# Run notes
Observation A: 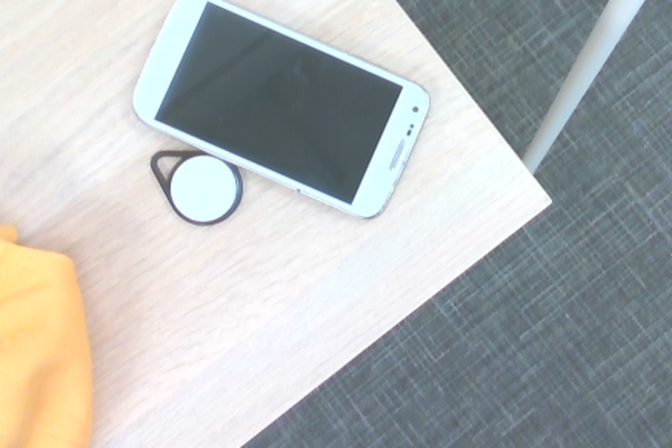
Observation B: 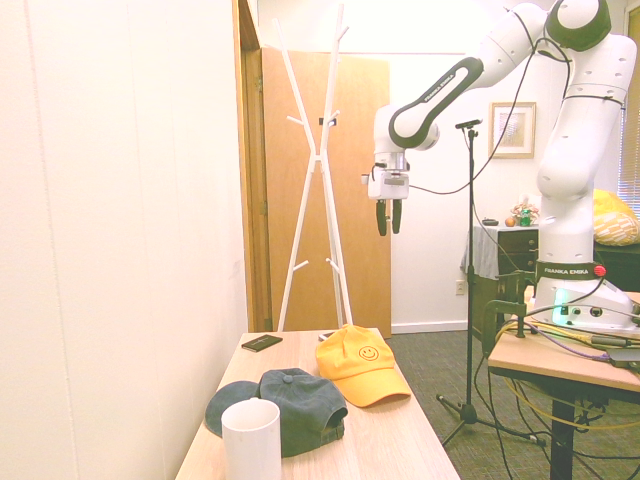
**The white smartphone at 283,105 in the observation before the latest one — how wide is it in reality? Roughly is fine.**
Approx. 0.07 m

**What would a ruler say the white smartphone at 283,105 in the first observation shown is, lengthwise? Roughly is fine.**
Approx. 0.13 m

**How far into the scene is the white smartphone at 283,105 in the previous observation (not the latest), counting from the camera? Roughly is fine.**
Approx. 0.43 m

